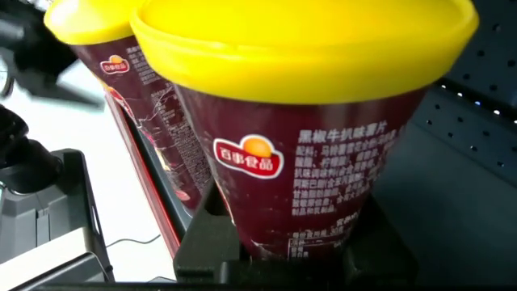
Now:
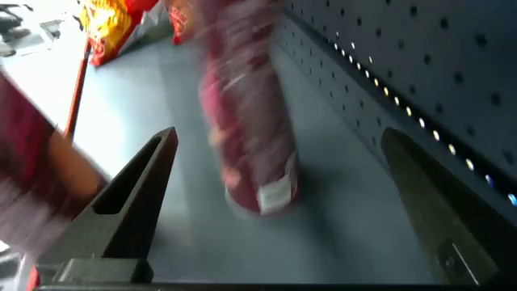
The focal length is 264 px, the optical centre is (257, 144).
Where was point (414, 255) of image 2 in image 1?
[424, 155]
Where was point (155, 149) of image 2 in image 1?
on the gripper
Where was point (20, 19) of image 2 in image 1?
out of view
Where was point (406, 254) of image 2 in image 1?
[420, 155]
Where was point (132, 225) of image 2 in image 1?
on the gripper
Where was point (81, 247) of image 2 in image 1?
on the gripper
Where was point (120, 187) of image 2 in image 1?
on the gripper
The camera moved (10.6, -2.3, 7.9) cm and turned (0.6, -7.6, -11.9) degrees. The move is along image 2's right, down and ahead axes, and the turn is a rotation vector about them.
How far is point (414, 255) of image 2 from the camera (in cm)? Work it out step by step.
Same point in image 1: (424, 155)
Lens distortion: small
Corrected for the turn = (424, 155) rotated by (-0.6, 7.6, 11.9) degrees = (471, 201)
Shift in x = 471 − 414 = 57 px
Pixels from centre = 471 − 257 = 214 px
Depth = (focal length × move right − pixels from centre × move ahead) / shift = (264 × 10.6 − 214 × 7.9) / 57 = (2798.4 − 1690.6) / 57 = 1107.8 / 57 = 19.4 cm
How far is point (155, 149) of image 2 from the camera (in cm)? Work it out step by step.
Same point in image 1: it moves with the camera, so can't triangulate
Estimated depth ≈ 10.9 cm
